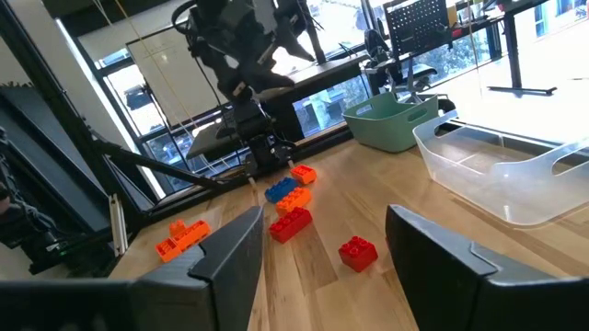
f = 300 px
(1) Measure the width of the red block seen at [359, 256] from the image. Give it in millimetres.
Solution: 38 mm
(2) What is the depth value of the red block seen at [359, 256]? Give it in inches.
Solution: 13.3 in
